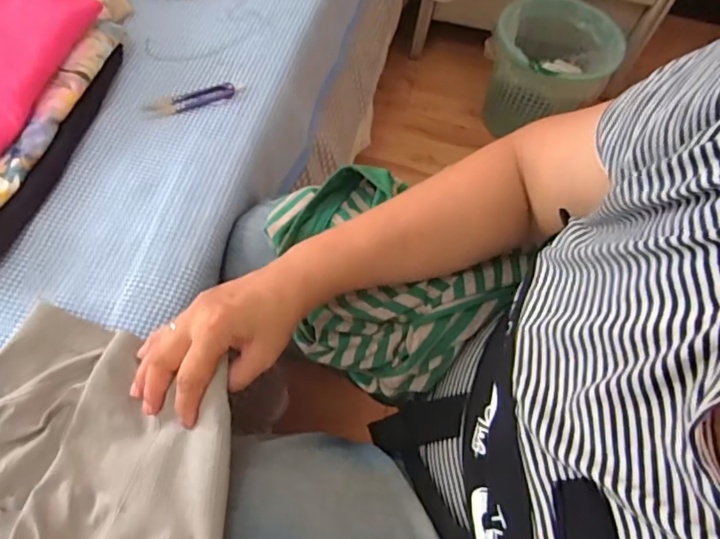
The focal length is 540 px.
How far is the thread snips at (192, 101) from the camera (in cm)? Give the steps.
Edges: (146, 111), (241, 87)
Physical span: about 10.8 cm
Span in the image = sqrt((241 - 146)^2 + (111 - 87)^2) = 98 px
Depth = focal length * physical span / span in the image = 540 * 10.8 / 98 = 59.5 cm
